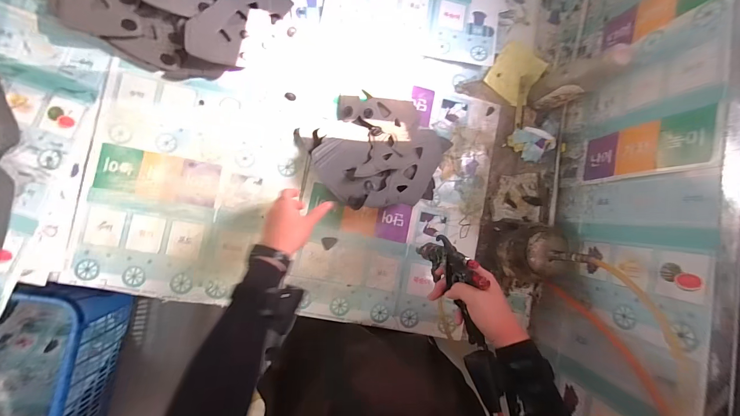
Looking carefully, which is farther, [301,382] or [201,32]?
[201,32]

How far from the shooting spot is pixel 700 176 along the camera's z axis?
449mm

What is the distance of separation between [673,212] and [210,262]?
0.795m

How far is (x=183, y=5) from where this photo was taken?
580 mm

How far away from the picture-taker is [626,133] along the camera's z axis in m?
0.573

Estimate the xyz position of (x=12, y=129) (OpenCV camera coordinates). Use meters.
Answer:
(-0.662, -0.145, 0.575)

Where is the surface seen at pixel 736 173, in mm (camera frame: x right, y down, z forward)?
(480, -45, 408)

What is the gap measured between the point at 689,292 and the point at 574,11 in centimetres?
69.4

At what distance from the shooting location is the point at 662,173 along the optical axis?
1.649 feet

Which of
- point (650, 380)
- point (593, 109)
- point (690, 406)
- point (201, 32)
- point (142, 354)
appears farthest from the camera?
point (142, 354)

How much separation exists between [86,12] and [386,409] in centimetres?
81.1

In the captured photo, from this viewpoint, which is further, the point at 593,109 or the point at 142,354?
the point at 142,354

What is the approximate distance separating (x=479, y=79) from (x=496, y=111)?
0.085 meters

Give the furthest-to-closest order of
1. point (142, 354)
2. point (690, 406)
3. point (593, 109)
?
point (142, 354)
point (593, 109)
point (690, 406)

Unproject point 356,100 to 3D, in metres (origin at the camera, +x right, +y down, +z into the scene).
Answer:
(-0.029, -0.229, 0.665)

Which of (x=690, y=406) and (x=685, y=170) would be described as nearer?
(x=690, y=406)

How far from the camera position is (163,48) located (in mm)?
600

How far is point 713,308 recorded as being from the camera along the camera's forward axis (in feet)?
1.319

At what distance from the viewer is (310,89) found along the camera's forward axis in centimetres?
66.0

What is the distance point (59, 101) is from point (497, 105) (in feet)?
2.939

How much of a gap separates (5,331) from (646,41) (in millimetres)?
2104

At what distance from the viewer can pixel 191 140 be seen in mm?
620

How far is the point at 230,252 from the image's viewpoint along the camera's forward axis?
61.7cm
